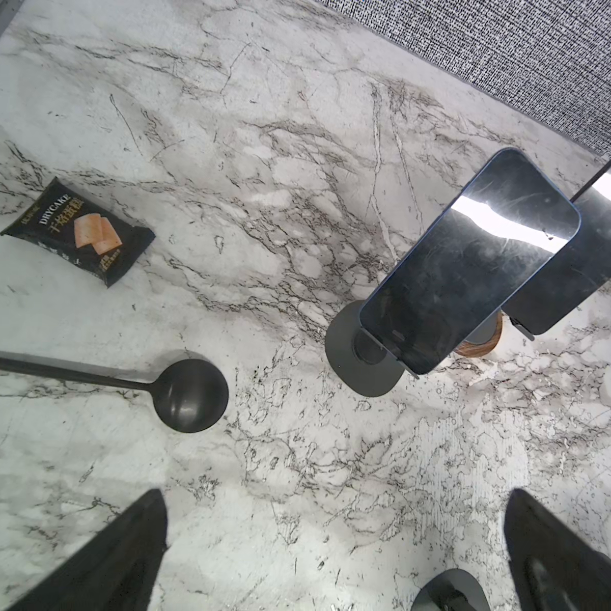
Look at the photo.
**Question:** Which side edge of the image, left or right, would the snack packet at (62, 223) reach if pushed sideways along the longest route out?
**Answer:** right

**Question:** Would you be wrong to say the snack packet at (62, 223) is in neither the centre nor the left of the picture?
**Answer:** yes

